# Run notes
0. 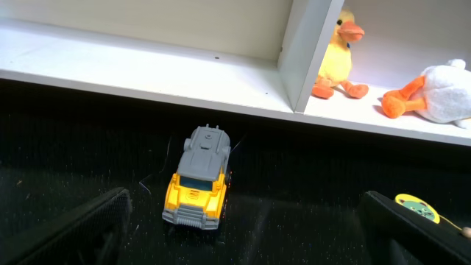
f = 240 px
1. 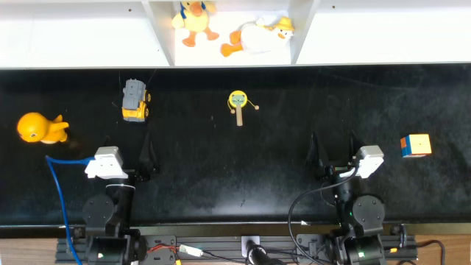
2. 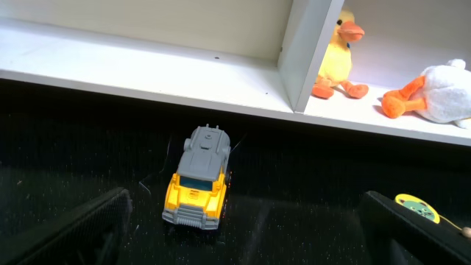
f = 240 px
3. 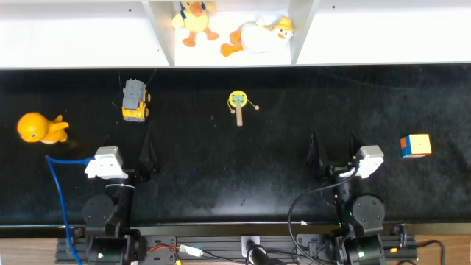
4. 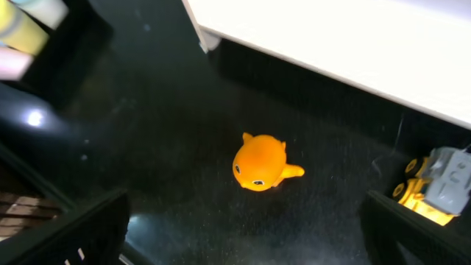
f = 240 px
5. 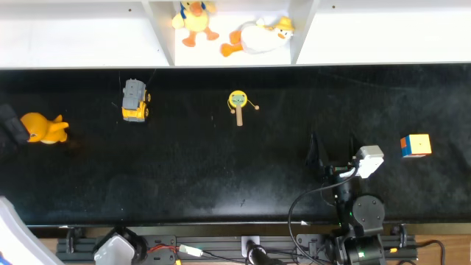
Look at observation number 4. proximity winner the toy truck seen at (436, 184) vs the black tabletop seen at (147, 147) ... The toy truck
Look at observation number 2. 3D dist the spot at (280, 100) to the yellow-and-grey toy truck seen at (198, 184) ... 6 inches
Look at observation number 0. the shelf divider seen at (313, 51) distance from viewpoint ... 11 inches
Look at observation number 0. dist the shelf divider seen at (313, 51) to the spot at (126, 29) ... 14 inches
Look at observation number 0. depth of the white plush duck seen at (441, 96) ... 13 inches
